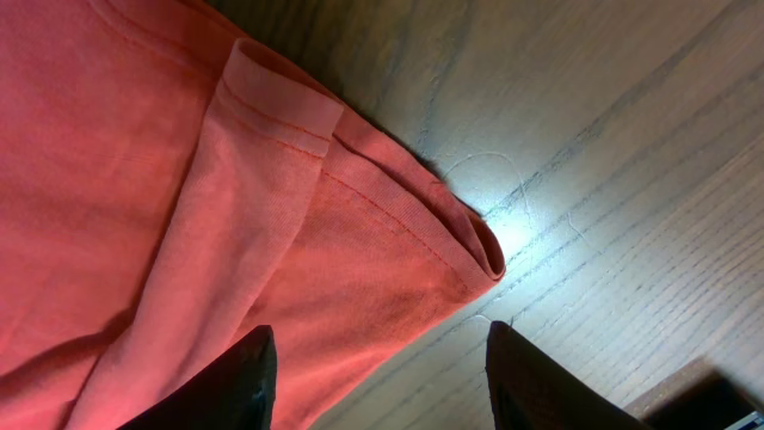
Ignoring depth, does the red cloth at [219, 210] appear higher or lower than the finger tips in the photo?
Higher
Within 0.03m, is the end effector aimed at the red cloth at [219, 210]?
No
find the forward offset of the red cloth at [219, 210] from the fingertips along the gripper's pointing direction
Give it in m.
0.057
